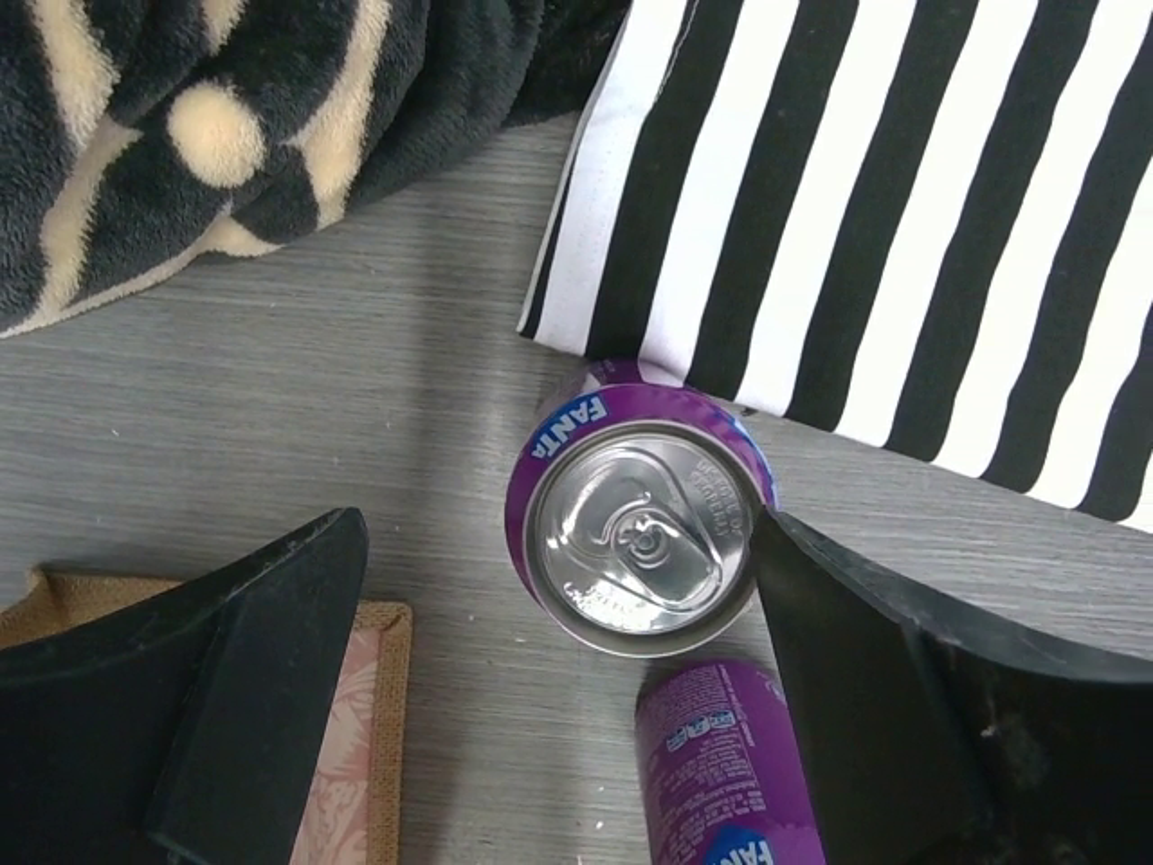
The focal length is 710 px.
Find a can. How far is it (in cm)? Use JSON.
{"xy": [638, 487], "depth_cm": 15.3}
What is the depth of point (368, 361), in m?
0.26
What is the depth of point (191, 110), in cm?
14.8
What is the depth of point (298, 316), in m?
0.26
